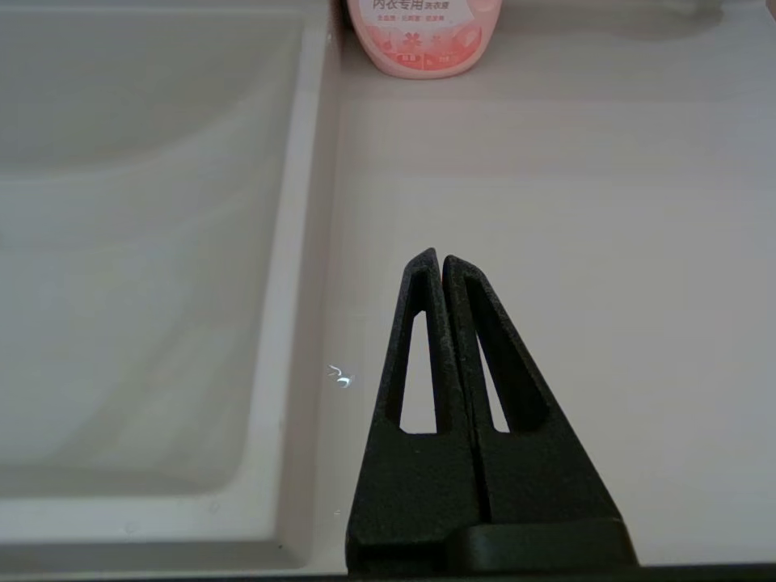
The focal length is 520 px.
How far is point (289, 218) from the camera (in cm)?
26.5
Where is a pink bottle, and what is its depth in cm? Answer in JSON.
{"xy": [424, 37], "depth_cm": 36.6}
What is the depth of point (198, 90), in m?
0.38
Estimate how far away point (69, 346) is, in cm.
33.5
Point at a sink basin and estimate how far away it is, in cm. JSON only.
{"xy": [115, 124], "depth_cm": 39.2}
